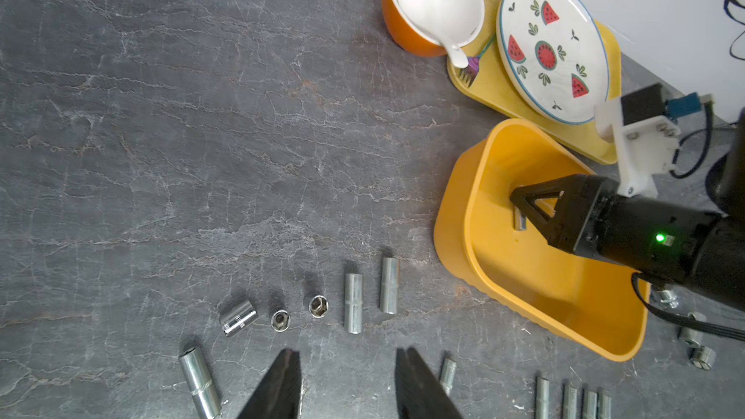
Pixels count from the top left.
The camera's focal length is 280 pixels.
<question>What translation of the gripper, in its own frame, lands the fingertips on the spoon at pixel column 415, row 4? In cm, please. Reply in plain English.</question>
<answer>It's 8.0 cm right, 12.8 cm up and 32.5 cm forward.</answer>
